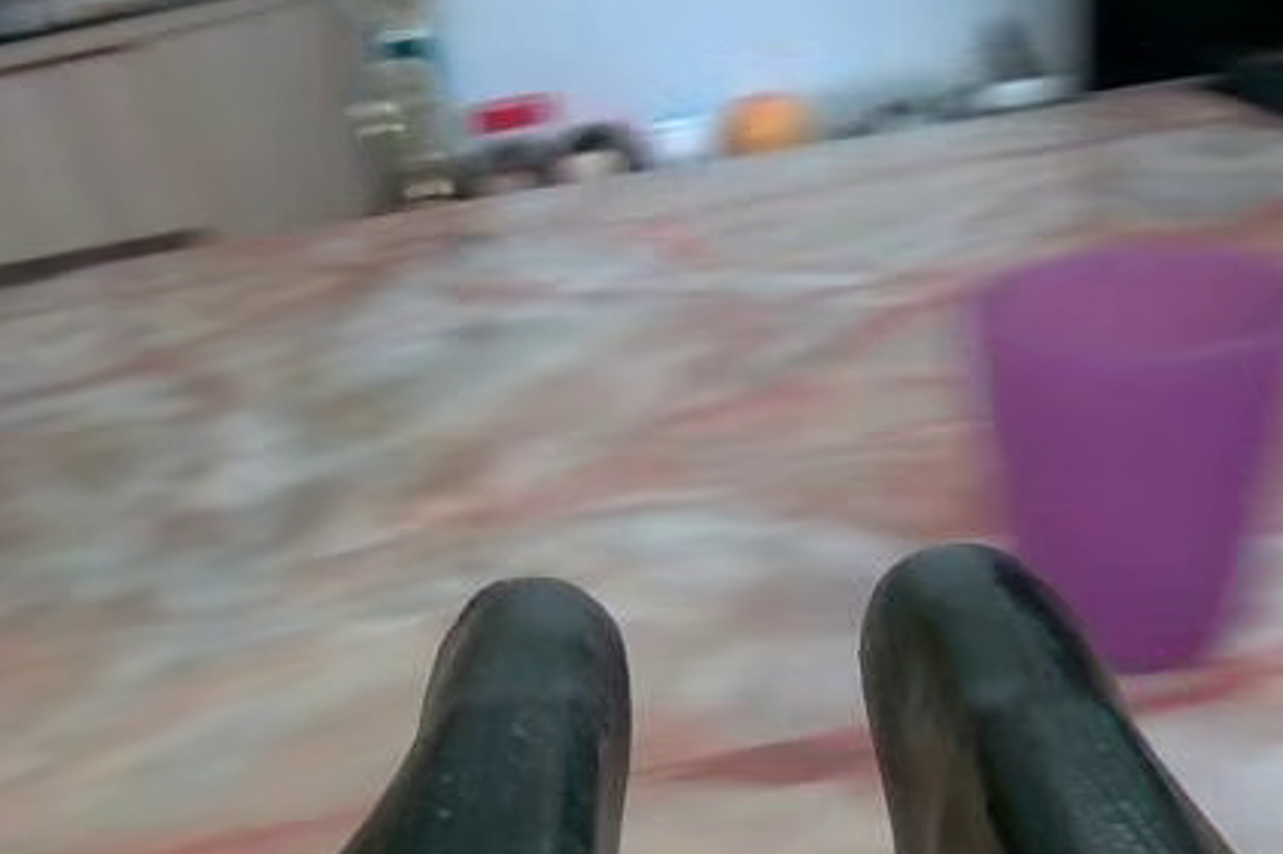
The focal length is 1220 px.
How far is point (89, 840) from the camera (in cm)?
28.0
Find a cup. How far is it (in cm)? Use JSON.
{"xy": [1141, 457], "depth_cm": 23.1}
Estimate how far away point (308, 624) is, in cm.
35.5
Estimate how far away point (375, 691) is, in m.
0.316
